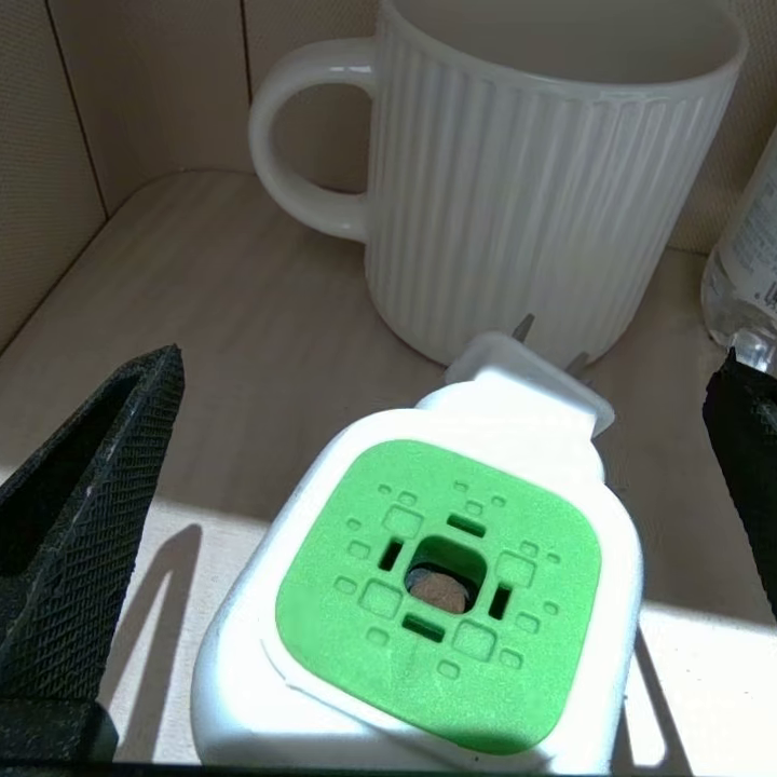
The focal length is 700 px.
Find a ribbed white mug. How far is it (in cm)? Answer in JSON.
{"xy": [548, 98], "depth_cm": 16.0}
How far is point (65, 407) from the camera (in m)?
0.205
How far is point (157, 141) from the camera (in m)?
0.273
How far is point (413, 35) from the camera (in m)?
0.165
